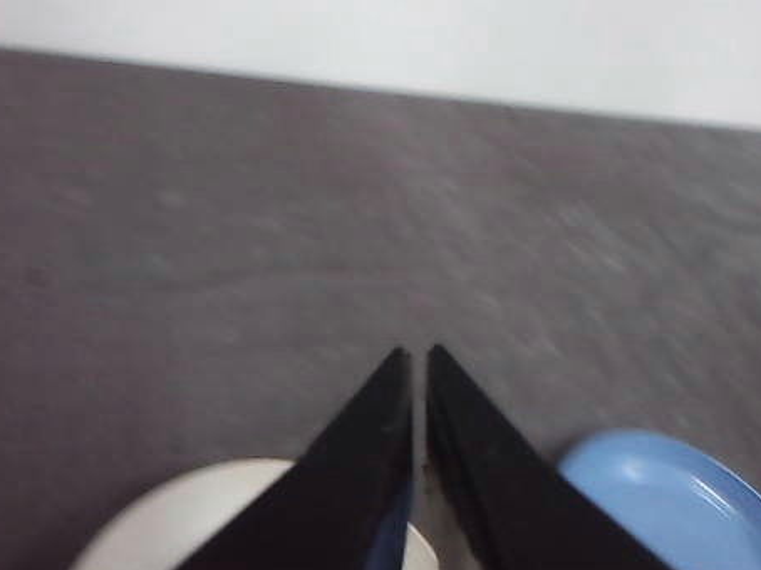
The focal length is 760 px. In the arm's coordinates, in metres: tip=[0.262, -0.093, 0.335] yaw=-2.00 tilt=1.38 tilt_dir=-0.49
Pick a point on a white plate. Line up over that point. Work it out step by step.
White plate: at (191, 522)
Going straight down, the gripper lands: below the image
Error right in the image ≈ -0.033 m
Error up in the image ≈ 0.160 m
Image right, in the arm's axes = (cos(yaw), sin(yaw)) = (cos(-2.00), sin(-2.00)) = (-0.416, -0.909)
Image up, in the arm's axes = (-sin(yaw), cos(yaw)) = (0.909, -0.416)
Move = error right * image right + error up * image up = -0.033 * (-0.416, -0.909) + 0.160 * (0.909, -0.416) = (0.159, -0.037) m
Goal = tip + move = (0.262, -0.093) + (0.159, -0.037) = (0.421, -0.130) m
Distance to move = sqrt(0.159^2 + (-0.037)^2) = 0.163 m
Lined up before moving (within 0.02 m)? 0.163 >= 0.02, so no
